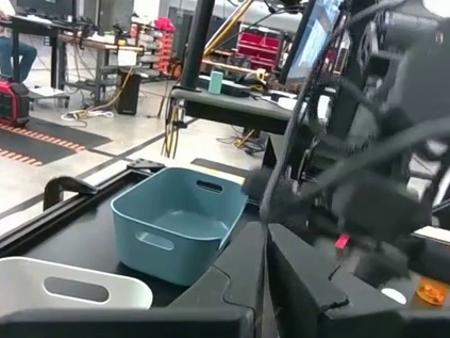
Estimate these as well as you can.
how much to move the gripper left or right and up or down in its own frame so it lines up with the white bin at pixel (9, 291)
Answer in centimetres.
Left 20.2 centimetres / down 13.4 centimetres
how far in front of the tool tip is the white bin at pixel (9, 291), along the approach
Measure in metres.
0.141 metres
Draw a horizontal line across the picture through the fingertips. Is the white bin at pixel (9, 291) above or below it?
Below
